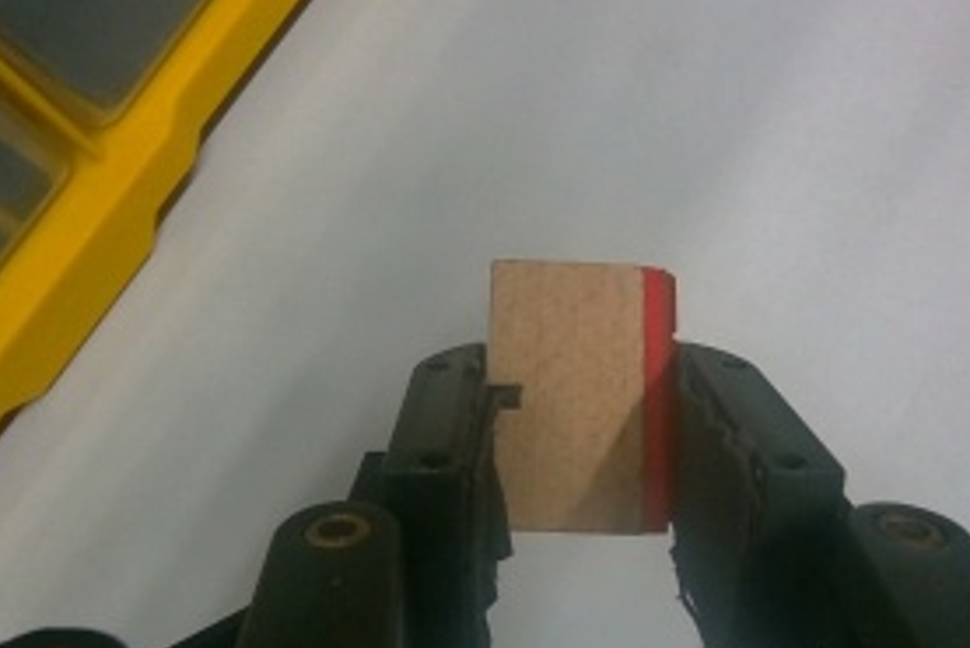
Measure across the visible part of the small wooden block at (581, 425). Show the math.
True size ~ 3.1 cm
Edge pixels: (581, 264), (581, 530)
Size in the image = 530 - 264 = 266 px
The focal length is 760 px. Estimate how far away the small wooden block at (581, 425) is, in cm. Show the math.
Depth = focal length * true size / size in the image = 760 * 3.1 / 266 = 8.9 cm
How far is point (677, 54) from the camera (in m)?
0.21
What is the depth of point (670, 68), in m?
0.21
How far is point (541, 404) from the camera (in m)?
0.09
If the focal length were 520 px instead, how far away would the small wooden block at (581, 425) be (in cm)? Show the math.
Depth = focal length * true size / size in the image = 520 * 3.1 / 266 = 6.1 cm
